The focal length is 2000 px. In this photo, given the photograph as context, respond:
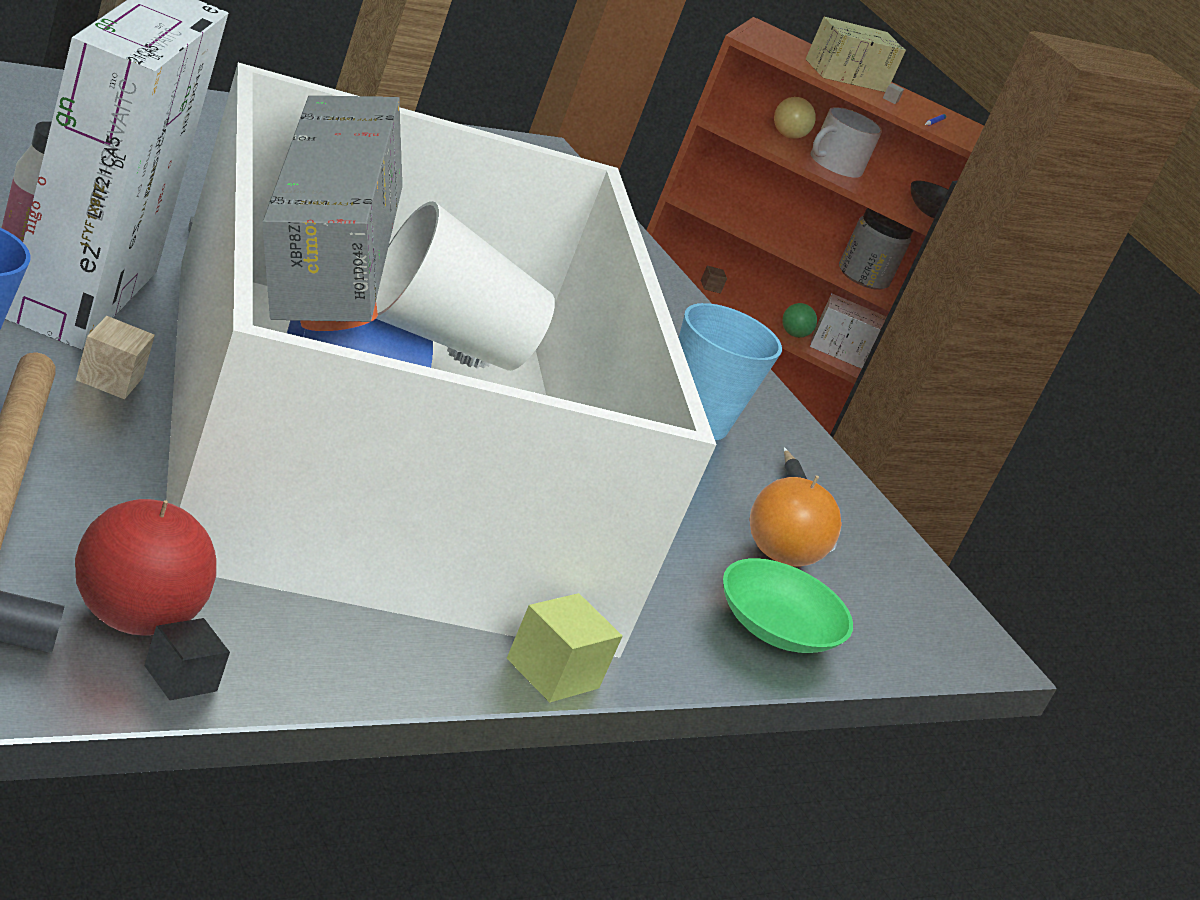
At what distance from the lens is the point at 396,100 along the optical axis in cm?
143.7

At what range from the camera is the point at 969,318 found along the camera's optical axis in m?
2.89

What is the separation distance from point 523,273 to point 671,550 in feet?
0.74

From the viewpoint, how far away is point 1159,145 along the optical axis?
112.31 inches

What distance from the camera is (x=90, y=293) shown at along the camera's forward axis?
1367 millimetres

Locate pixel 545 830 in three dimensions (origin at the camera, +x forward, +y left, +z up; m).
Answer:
(2.488, 0.068, -0.472)

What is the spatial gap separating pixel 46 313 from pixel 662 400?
0.43m

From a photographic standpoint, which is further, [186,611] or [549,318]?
[549,318]

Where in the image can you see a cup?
(724, 368)

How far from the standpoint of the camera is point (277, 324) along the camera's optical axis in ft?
4.96

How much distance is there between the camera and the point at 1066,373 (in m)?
4.38

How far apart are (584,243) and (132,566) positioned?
1.840 feet

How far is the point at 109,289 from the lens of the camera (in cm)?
139.7

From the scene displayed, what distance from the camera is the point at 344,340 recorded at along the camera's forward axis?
1375 mm

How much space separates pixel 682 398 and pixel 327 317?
236mm

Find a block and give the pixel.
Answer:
(115, 357)

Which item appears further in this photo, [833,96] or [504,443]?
[833,96]

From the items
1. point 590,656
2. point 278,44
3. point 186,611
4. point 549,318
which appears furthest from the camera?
point 278,44

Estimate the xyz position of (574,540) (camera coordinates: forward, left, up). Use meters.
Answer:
(1.249, 0.016, -0.056)
